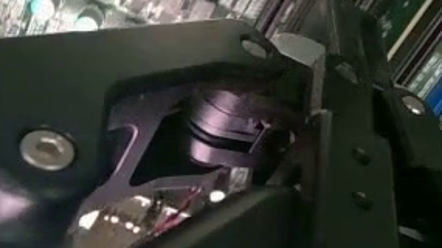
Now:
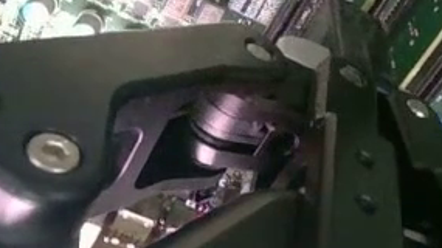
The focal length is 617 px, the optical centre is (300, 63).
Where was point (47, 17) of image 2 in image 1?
[52, 11]
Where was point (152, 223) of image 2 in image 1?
[149, 203]
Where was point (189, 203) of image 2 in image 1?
hidden
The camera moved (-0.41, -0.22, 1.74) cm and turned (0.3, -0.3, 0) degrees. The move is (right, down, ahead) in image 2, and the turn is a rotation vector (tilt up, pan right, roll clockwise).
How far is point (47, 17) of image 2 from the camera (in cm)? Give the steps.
In image 1: (52, 11)
Lens distortion: small
Corrected for the turn = (52, 11) rotated by (-0.3, 0.3, 0) degrees = (56, 14)
Disparity in x = 56 − 47 = 9 px, too small to triangulate
Depth ≈ 18.6 cm
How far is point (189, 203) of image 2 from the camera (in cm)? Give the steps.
In image 1: hidden, so can't triangulate
Depth ≈ 22.3 cm
